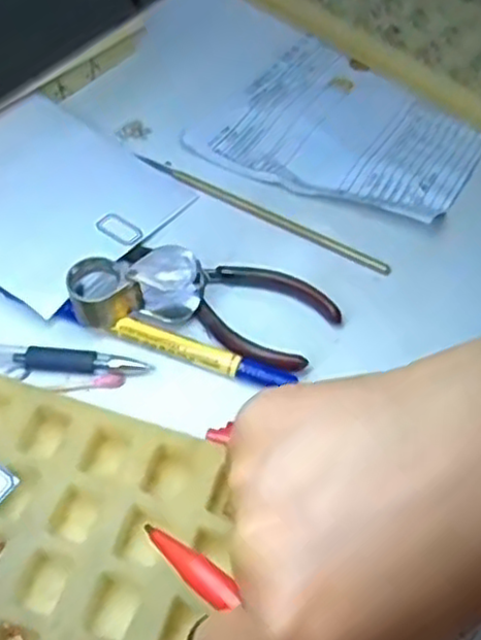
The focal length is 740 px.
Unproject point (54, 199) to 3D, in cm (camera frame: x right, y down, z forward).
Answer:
(-9.4, -6.1, 36.6)

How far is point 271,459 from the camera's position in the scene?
7.67 inches

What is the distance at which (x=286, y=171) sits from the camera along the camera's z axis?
395mm

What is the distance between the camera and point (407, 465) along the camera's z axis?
183 mm

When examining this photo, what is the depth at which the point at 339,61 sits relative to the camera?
1.492 feet

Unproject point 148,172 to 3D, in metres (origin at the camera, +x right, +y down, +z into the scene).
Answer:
(-0.050, -0.079, 0.392)

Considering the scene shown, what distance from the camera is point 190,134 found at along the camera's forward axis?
41.1 centimetres

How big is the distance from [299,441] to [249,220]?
200 millimetres

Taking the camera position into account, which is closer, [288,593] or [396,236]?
[288,593]

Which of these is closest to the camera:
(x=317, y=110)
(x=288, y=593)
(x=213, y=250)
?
(x=288, y=593)

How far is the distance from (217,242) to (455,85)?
0.172 meters

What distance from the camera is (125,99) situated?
432 mm

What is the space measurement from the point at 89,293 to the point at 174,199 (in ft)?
0.281

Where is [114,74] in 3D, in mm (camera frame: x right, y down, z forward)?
(-77, -150, 441)

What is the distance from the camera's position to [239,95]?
43.3 cm

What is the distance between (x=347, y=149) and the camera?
1.322 ft

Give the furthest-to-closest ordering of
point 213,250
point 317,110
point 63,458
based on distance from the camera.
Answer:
point 317,110
point 213,250
point 63,458

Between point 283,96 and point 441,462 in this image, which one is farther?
point 283,96

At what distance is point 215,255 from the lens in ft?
1.183

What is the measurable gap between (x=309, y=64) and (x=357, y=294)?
180 millimetres

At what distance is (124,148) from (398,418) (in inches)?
10.42

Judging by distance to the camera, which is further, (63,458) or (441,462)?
(63,458)

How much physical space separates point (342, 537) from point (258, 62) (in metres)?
0.348
